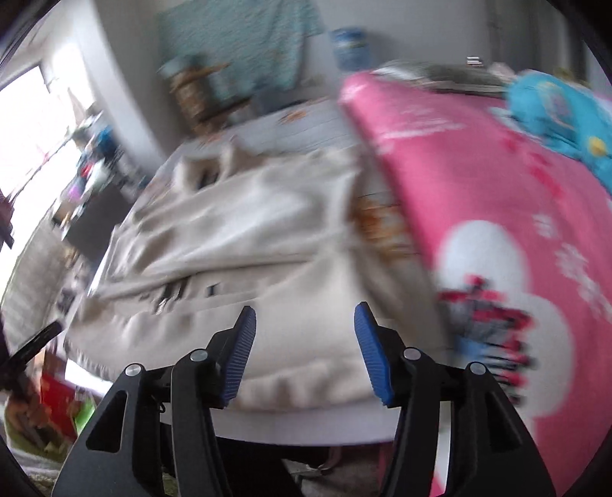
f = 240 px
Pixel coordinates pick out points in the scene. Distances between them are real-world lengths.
Measured point to point, pixel (286, 168) and pixel (312, 60) are 1.843 m apart.
Measured from the camera, pixel (312, 60) sits behind pixel (191, 197) by 1.095 m.
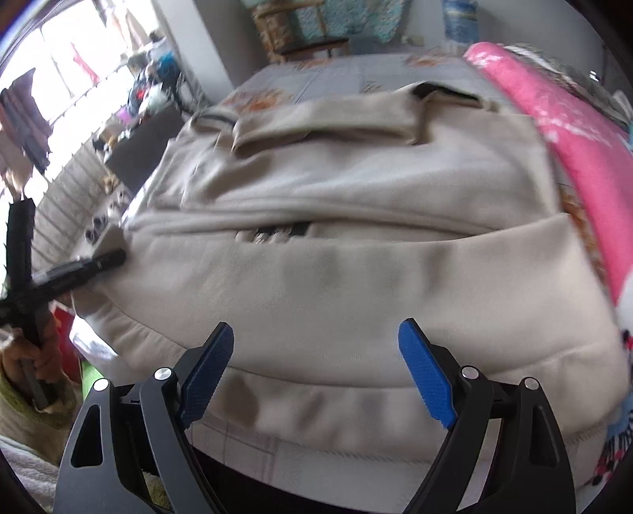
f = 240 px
Measured point to point, pixel (446, 314) and pixel (339, 374) are 0.068 m apart.
Measured from the camera, pixel (285, 194) sits behind pixel (446, 314) by 0.061 m.
